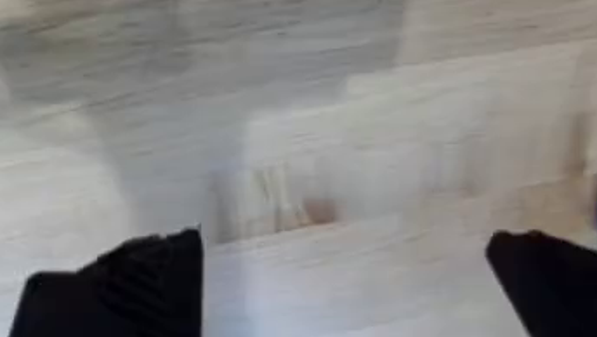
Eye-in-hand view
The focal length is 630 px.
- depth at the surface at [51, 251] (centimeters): 32.2
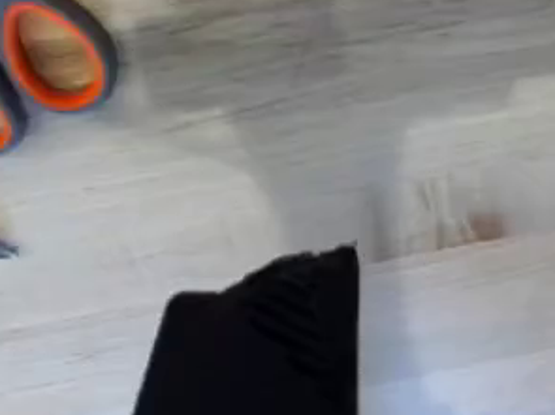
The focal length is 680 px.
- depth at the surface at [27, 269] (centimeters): 33.7
